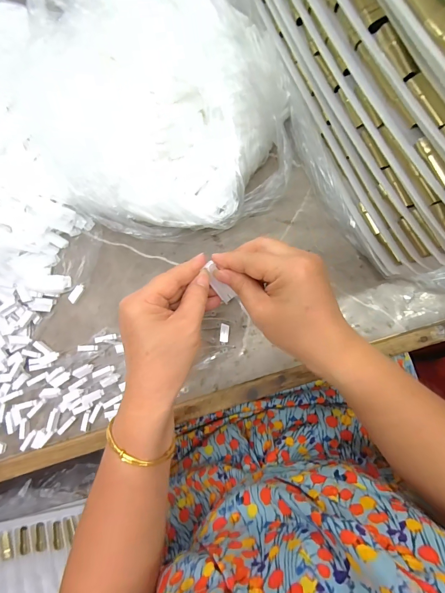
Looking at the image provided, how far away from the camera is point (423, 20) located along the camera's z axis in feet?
0.606

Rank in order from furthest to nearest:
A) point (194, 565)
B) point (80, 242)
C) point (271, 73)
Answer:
point (80, 242)
point (271, 73)
point (194, 565)

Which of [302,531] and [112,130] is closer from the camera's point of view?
[302,531]

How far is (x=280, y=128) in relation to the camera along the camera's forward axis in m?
0.332

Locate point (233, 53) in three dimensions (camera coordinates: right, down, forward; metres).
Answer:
(0.011, -0.233, 0.304)

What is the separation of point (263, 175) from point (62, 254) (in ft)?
0.906

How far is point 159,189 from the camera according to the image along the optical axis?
0.363m

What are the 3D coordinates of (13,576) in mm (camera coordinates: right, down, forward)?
(-359, 481, 546)

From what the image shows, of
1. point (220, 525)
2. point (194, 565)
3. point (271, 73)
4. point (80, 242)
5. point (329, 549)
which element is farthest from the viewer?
point (80, 242)

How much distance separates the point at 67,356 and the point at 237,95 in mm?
347

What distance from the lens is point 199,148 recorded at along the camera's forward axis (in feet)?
1.140

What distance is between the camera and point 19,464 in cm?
35.9

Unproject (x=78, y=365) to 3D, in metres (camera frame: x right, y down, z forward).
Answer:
(-0.176, 0.084, 0.389)

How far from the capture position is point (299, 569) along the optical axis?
7.94 inches

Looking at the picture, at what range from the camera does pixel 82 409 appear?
0.370 meters

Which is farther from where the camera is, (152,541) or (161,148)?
(161,148)

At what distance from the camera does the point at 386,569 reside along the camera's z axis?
7.18 inches

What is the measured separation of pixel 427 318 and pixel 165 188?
13.31 inches

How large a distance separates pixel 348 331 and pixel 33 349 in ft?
1.189

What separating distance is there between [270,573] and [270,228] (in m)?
0.330

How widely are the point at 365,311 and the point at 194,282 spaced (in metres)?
0.224

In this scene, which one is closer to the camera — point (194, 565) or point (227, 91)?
point (194, 565)

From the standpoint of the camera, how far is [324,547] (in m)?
0.221
